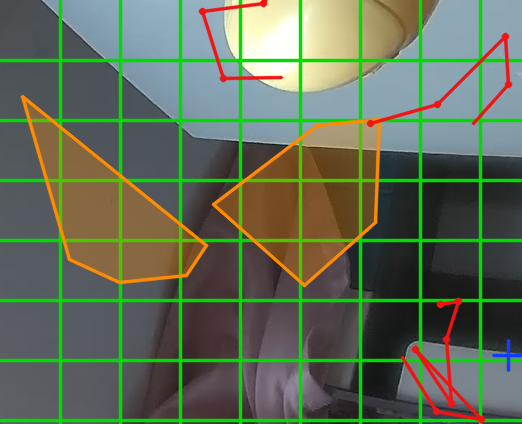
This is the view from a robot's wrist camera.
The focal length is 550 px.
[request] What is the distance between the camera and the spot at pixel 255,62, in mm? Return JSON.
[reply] {"estimate_mm": 112}
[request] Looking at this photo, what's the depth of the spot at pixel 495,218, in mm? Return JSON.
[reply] {"estimate_mm": 1519}
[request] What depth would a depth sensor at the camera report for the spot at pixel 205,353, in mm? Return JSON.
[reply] {"estimate_mm": 1158}
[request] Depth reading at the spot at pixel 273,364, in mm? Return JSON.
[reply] {"estimate_mm": 1100}
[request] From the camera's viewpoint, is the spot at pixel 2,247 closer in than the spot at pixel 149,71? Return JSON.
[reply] {"estimate": false}
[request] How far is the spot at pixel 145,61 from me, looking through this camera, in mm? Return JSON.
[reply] {"estimate_mm": 434}
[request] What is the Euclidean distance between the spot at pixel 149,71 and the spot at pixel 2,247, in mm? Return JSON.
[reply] {"estimate_mm": 531}
